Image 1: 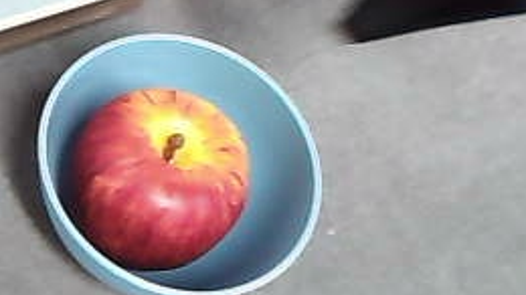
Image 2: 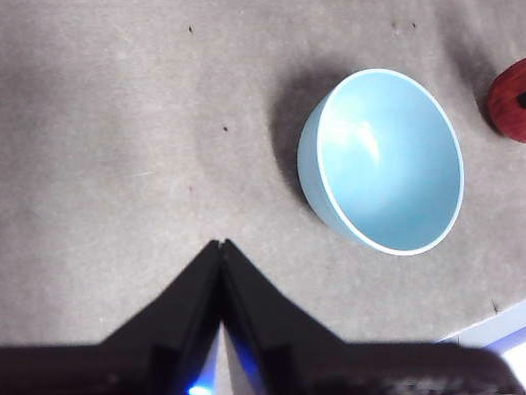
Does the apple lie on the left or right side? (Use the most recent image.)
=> right
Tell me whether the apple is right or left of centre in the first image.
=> left
